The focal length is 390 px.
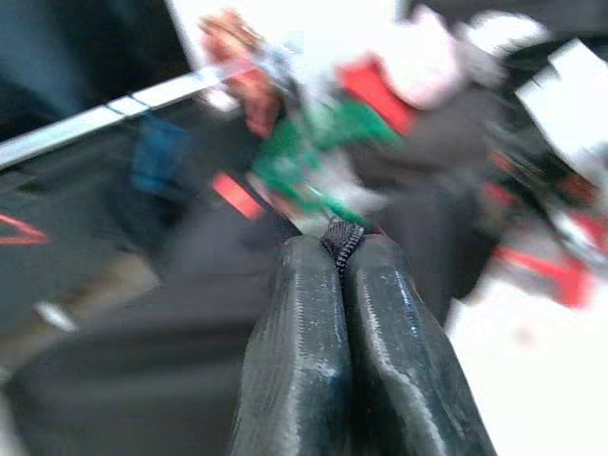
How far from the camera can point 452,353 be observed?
0.060 metres

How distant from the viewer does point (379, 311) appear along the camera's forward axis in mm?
63

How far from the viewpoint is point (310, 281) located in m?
0.069

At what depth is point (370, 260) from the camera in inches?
2.82

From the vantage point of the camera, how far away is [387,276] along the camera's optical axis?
6.6 cm

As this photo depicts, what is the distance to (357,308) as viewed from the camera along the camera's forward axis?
6.9 cm

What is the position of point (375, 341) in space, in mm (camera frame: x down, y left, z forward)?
(18, -11, 60)

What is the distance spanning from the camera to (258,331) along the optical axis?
6.4 centimetres

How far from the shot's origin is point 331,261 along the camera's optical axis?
79mm

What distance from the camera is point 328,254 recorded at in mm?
80
